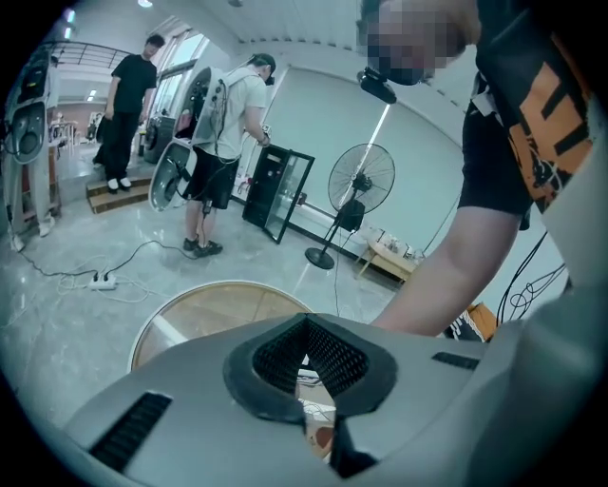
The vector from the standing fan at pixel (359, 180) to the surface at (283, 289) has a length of 4.2 feet.
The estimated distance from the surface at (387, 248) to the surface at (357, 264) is 1.6 feet.
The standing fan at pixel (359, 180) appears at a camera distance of 4.4 feet.
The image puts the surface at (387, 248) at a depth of 6.1 feet.
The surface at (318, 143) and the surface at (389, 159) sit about 4.0 feet from each other.
